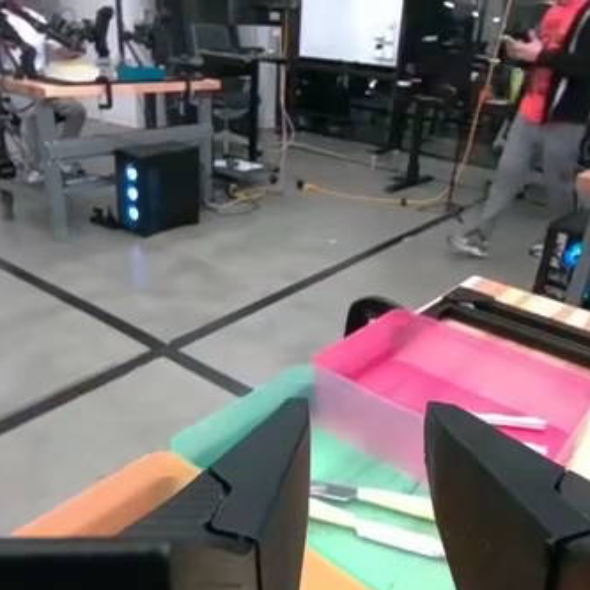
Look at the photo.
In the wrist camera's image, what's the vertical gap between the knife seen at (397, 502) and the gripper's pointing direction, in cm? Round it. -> 26 down
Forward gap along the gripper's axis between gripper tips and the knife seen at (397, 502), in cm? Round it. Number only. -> 32
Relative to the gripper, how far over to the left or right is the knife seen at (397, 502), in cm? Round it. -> 6 to the right
